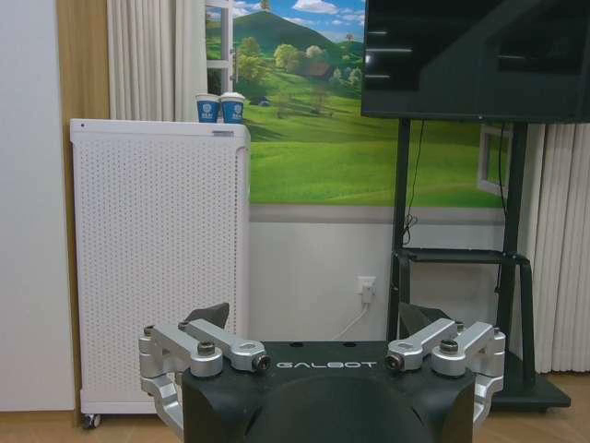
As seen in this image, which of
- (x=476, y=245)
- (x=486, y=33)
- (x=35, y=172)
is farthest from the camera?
(x=476, y=245)

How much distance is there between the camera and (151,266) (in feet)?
3.988

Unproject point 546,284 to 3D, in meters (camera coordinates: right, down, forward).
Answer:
(1.149, 0.264, 1.660)

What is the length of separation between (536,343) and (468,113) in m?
1.108

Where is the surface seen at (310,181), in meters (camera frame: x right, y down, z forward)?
(0.066, -0.212, 1.694)

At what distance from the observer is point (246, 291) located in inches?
52.49

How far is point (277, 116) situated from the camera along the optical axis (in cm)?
165.0

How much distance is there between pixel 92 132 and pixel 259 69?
0.785m

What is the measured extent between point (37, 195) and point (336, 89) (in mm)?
1239

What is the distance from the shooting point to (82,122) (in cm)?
114.8

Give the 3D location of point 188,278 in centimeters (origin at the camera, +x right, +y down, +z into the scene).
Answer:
(-36.2, 17.2, 122.5)

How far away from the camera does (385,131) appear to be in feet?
5.522

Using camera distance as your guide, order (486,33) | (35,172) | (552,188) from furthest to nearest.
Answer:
(552,188), (486,33), (35,172)

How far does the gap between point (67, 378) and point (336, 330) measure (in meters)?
1.130

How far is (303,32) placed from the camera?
1613 mm

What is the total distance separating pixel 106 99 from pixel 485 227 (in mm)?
1782

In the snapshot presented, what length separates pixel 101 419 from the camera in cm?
131.5

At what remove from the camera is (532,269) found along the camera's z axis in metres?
1.661

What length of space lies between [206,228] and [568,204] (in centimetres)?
158.4

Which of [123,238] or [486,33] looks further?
[486,33]

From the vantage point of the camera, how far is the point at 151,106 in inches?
58.25

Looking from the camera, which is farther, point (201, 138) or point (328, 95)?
point (328, 95)

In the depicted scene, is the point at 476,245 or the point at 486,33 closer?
the point at 486,33
